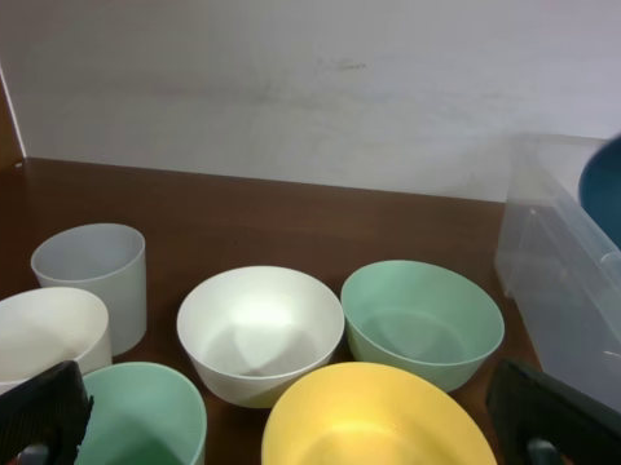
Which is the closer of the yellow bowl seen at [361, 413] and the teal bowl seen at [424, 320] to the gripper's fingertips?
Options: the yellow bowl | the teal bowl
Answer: the yellow bowl
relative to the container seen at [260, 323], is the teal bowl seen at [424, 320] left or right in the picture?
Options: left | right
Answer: right
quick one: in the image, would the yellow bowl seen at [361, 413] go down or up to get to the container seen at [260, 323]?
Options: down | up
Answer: up
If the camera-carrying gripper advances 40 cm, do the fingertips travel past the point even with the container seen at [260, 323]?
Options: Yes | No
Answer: Yes
